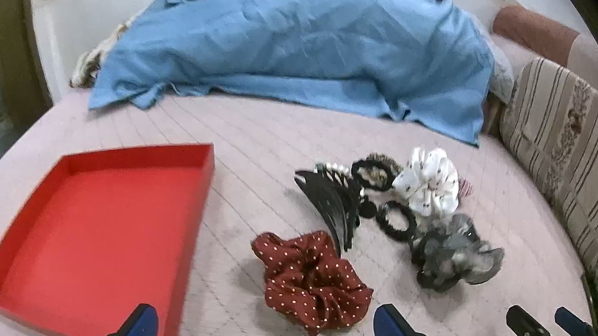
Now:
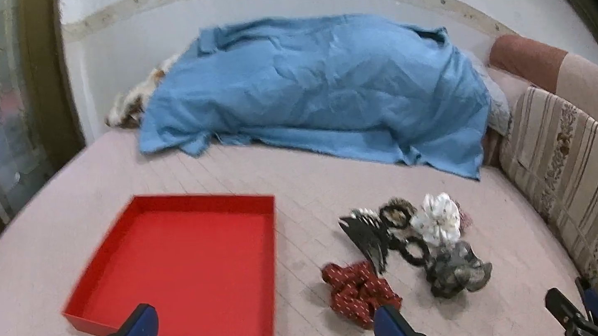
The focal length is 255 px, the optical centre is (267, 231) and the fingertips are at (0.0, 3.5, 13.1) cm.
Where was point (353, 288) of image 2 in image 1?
[297, 271]
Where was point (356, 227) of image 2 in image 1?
[315, 184]
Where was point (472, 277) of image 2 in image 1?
[477, 265]
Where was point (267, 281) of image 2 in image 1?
[185, 252]
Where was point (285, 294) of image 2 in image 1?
[205, 274]
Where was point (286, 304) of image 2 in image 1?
[205, 288]
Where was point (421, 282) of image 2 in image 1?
[404, 266]
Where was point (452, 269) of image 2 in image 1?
[449, 252]
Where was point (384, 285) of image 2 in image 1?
[345, 270]
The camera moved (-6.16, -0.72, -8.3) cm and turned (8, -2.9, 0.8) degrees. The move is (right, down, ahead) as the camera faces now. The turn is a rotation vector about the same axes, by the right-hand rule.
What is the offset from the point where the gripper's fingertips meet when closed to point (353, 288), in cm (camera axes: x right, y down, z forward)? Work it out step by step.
Same point in image 1: (297, 271)
Lens distortion: too large to triangulate
Estimated depth ≈ 26.1 cm
Right of the camera ≈ 9.4 cm
Down from the camera ≈ 6.2 cm
Offset = (right, down, depth) − fingertips = (9.4, 6.2, 26.1) − (0.0, 3.5, 13.1) = (9.4, 2.7, 13.0) cm
Between the fingers? no
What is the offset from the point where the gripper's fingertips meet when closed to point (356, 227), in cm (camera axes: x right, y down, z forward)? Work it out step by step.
Same point in image 1: (315, 184)
Lens distortion: too large to triangulate
Estimated depth ≈ 33.9 cm
Right of the camera ≈ 12.4 cm
Down from the camera ≈ -0.6 cm
Offset = (right, down, depth) − fingertips = (12.4, -0.6, 33.9) − (0.0, 3.5, 13.1) = (12.4, -4.1, 20.8) cm
Between the fingers? no
